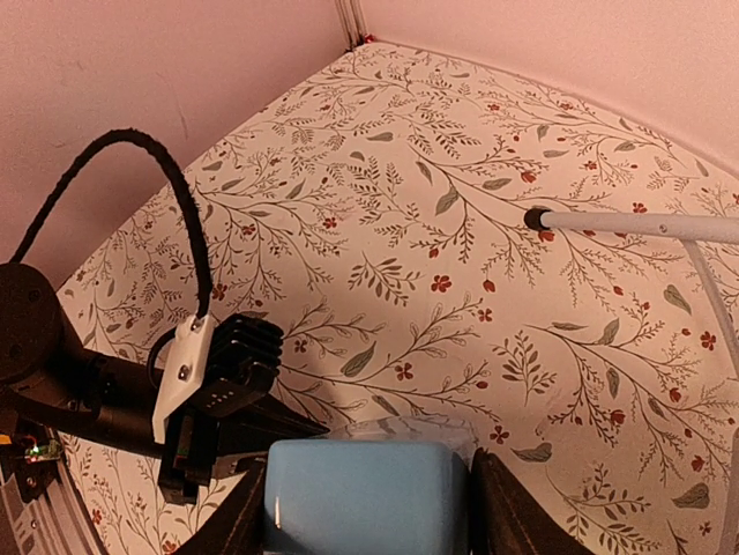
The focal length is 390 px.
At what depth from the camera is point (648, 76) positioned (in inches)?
13.61

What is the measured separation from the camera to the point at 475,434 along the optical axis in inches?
9.74

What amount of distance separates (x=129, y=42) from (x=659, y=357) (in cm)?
67.9

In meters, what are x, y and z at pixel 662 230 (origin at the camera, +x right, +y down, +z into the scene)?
(0.161, -0.025, 0.176)

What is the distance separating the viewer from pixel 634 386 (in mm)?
235

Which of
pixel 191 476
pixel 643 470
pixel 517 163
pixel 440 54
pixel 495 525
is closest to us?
pixel 495 525

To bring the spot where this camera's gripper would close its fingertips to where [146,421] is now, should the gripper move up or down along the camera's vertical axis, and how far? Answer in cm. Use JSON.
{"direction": "down", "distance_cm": 2.9}

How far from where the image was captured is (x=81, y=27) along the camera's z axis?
0.334m

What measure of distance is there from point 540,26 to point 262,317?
0.481 meters

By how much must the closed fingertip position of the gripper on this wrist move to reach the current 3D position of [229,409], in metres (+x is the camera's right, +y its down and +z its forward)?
(-0.066, 0.009, 0.070)

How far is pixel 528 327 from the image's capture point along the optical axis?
0.921ft

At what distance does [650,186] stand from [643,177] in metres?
0.014

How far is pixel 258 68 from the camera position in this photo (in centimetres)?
56.9

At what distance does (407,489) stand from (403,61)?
59.7 centimetres

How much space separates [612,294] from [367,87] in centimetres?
41.7

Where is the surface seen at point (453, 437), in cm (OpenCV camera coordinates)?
(5.6, 11.0, 24.9)

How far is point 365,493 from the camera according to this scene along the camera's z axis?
6.8cm

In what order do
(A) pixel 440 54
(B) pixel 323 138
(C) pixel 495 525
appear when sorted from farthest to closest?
(A) pixel 440 54, (B) pixel 323 138, (C) pixel 495 525

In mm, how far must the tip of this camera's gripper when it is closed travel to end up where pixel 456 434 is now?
176

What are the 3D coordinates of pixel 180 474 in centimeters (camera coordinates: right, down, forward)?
(-9.9, 10.4, 17.0)

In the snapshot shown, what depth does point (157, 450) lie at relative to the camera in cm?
18.8

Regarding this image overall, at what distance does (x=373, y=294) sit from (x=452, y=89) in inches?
12.38

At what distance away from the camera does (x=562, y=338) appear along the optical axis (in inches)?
10.61

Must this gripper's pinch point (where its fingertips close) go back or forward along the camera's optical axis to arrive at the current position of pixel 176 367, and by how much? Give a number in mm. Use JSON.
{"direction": "forward", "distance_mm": 65}

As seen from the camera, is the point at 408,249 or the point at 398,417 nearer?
the point at 398,417

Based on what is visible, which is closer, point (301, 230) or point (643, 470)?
point (643, 470)

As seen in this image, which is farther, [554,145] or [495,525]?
[554,145]
